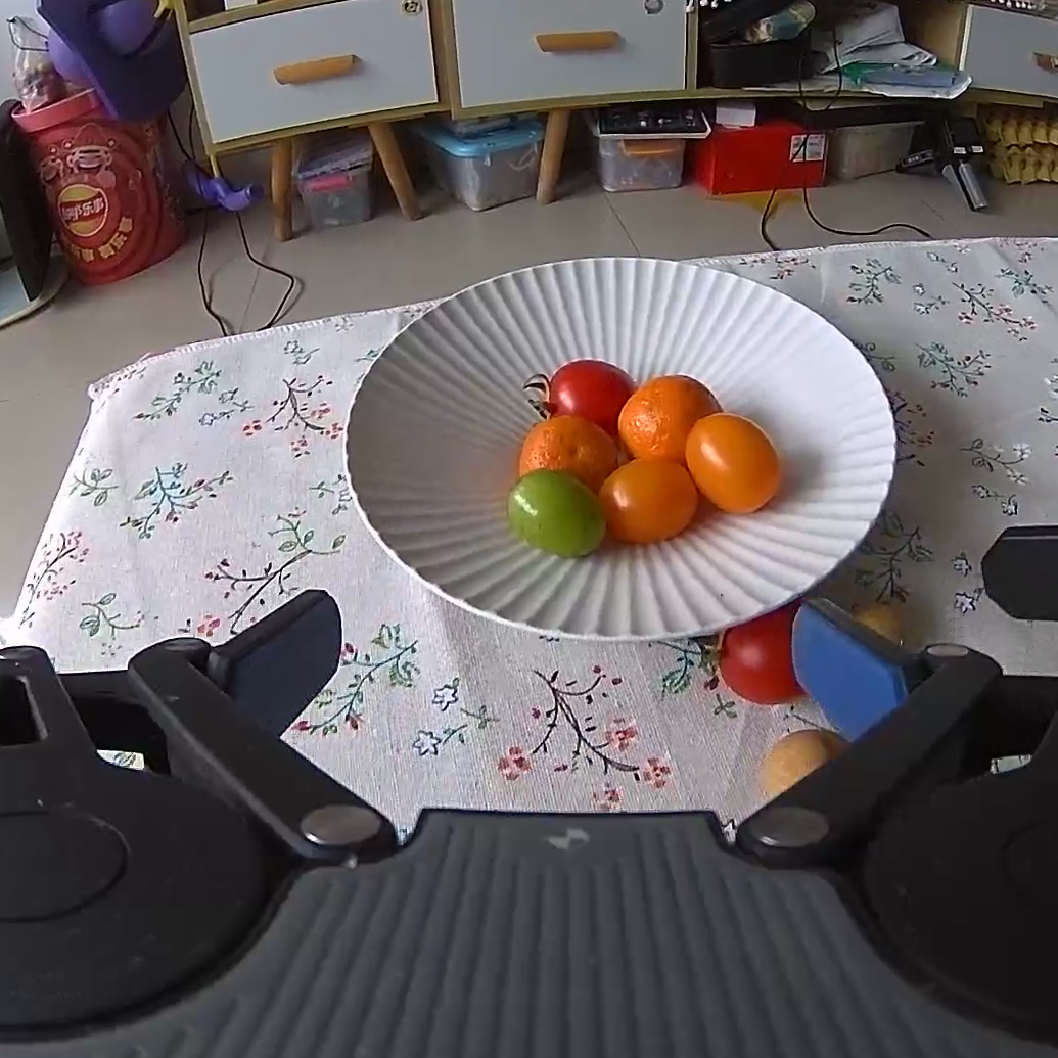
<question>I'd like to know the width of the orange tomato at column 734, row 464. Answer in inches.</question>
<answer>That'd be about 1.2 in.</answer>
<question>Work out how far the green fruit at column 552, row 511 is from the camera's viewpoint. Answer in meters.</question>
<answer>Somewhere near 0.255 m.</answer>
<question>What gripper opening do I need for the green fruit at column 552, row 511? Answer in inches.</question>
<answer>My estimate is 1.3 in.</answer>
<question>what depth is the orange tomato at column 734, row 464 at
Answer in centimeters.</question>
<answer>Estimated at 26.1 cm.</answer>
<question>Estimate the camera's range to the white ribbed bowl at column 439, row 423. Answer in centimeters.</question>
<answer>Somewhere near 31.0 cm.</answer>
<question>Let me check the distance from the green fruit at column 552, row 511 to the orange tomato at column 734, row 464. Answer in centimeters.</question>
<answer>Just about 6.5 cm.</answer>
